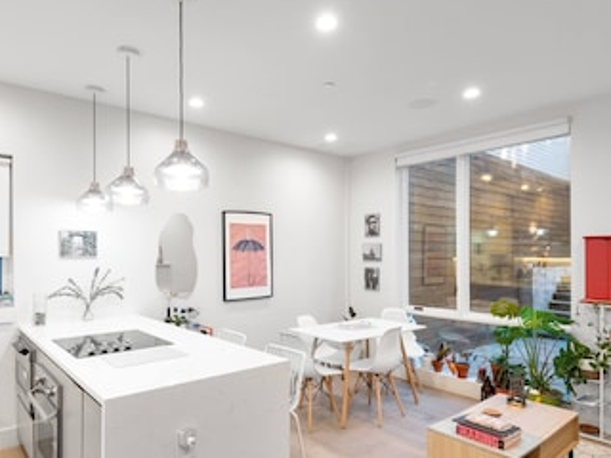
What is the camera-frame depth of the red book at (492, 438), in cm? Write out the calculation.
Edge pixels: (455, 433), (520, 438)
True size across the view ≈ 37.7 cm
Size in the image = √((520 − 455)² + (438 − 433)²) = 65 px
Focal length ≈ 450 px
Distance = focal length × true size ÷ size in the image = 450 × 37.7 ÷ 65 = 261.0 cm
